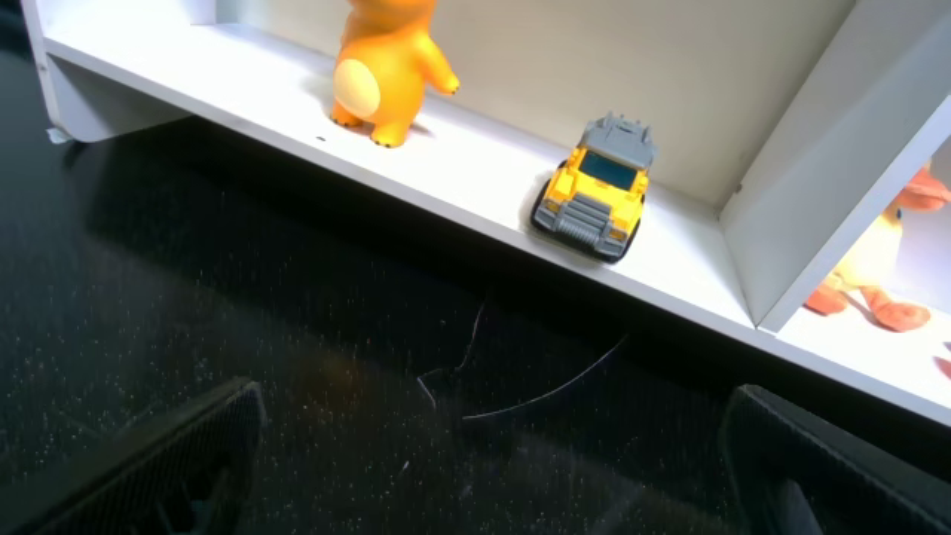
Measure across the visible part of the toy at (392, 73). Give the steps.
Physical size ≈ 8.2 cm
Endpoints: (335, 73), (453, 73)
Apparent size = 453 − 335 = 118 px
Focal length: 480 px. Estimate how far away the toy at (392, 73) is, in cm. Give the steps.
Distance = focal length × physical size / apparent size = 480 × 8.2 / 118 = 33.4 cm
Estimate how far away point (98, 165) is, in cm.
39.7
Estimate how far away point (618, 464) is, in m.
0.298
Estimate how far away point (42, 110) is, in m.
0.440
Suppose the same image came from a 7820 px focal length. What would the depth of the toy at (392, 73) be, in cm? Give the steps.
Distance = focal length × physical size / apparent size = 7820 × 8.2 / 118 = 543.4 cm
